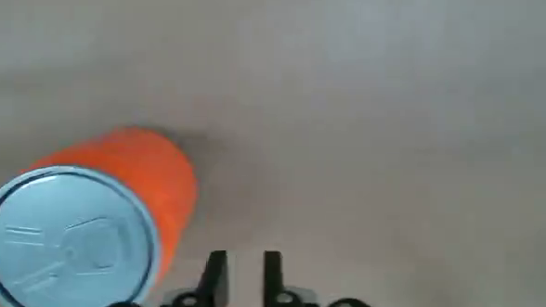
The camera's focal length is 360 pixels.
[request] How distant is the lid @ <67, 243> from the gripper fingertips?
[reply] about 0.258 meters
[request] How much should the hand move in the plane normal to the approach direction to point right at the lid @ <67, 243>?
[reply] left by 0.181 meters; down by 0.063 meters
